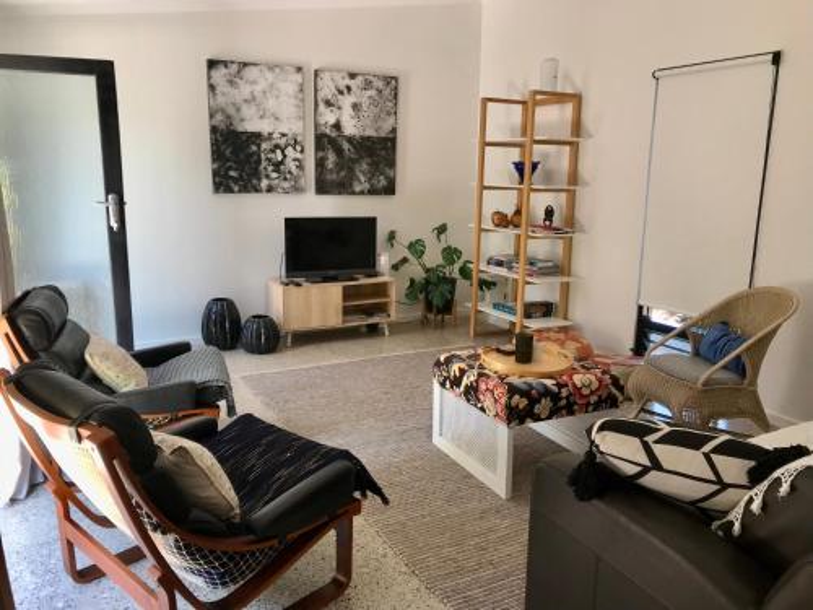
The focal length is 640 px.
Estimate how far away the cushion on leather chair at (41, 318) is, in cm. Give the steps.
Endpoints: (37, 286), (37, 353)
True span ≈ 27.0 cm
Span in pixels = 353 - 286 = 67 px
Depth = focal length × true span / span in pixels = 640 × 27.0 / 67 = 257.9 cm
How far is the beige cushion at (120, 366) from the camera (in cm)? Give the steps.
Endpoints: (90, 335), (141, 388)
True span ≈ 32.1 cm
Span in pixels = √((141 - 90)² + (388 - 335)²) = 74 px
Depth = focal length × true span / span in pixels = 640 × 32.1 / 74 = 277.6 cm
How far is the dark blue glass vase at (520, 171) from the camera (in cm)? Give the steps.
Endpoints: (511, 163), (540, 163)
True span ≈ 22.3 cm
Span in pixels = 540 - 511 = 29 px
Depth = focal length × true span / span in pixels = 640 × 22.3 / 29 = 492.1 cm
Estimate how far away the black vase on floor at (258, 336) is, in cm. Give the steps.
Endpoints: (259, 314), (259, 354)
True span ≈ 31.1 cm
Span in pixels = 354 - 314 = 40 px
Depth = focal length × true span / span in pixels = 640 × 31.1 / 40 = 497.6 cm
